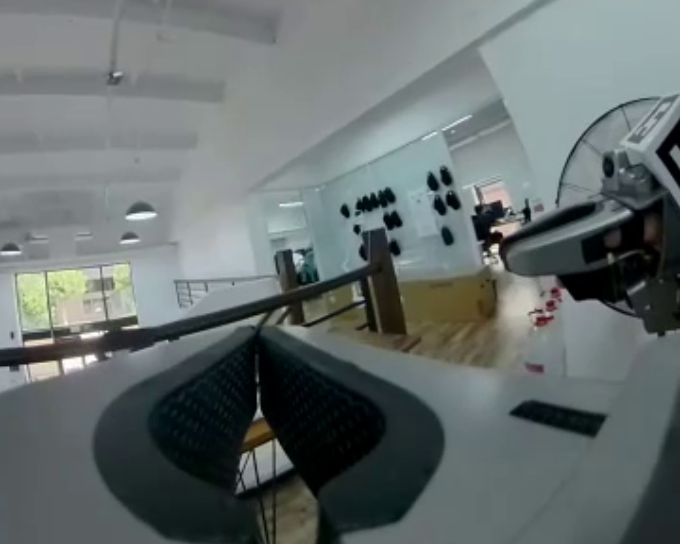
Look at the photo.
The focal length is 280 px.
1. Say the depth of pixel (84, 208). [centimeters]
446cm
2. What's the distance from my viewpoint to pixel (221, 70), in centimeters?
278cm
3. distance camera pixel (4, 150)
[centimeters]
205cm
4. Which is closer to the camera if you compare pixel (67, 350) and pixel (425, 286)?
pixel (67, 350)
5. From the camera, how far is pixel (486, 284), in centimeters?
343cm
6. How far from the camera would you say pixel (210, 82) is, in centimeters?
295cm
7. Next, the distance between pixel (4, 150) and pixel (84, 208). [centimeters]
252cm
